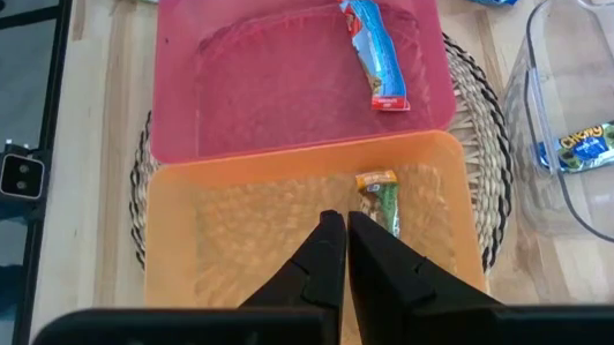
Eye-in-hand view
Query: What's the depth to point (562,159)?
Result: around 296 mm
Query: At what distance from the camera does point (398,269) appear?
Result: around 71 mm
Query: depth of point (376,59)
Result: around 339 mm
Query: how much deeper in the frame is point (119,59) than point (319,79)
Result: around 69 mm
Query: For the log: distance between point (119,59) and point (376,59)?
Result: around 311 mm
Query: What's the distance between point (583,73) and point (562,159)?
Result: around 98 mm
